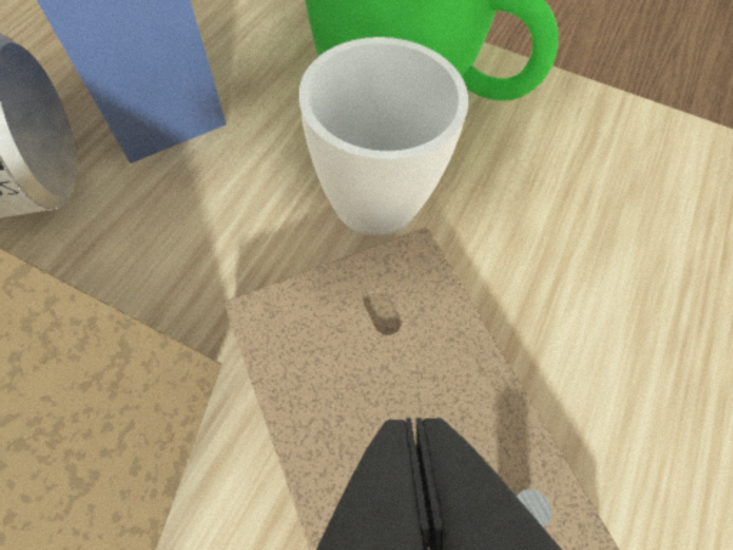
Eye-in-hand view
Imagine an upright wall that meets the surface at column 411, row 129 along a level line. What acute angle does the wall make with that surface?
11°
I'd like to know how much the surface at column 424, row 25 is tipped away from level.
88°
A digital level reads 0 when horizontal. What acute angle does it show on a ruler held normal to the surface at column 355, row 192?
7°
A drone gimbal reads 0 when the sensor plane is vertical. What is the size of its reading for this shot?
62°
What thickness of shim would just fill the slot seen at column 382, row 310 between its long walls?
1 cm
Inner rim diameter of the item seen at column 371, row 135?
5 cm
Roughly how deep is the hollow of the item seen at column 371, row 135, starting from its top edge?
6 cm
